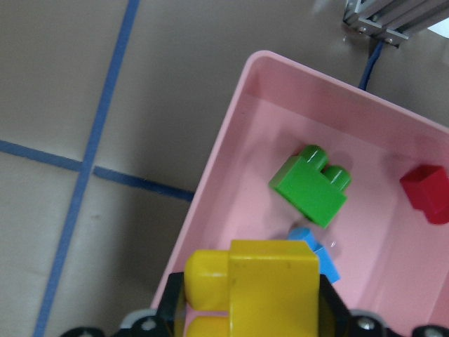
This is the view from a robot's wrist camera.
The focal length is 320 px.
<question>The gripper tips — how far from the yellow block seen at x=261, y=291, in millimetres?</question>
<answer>~24 millimetres.</answer>
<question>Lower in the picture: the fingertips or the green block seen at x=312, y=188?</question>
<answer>The fingertips.</answer>
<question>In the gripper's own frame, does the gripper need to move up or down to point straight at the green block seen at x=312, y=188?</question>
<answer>Up.</answer>
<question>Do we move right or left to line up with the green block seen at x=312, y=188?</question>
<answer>Right.</answer>
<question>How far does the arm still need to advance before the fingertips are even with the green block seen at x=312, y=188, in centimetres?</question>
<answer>~12.0 centimetres.</answer>
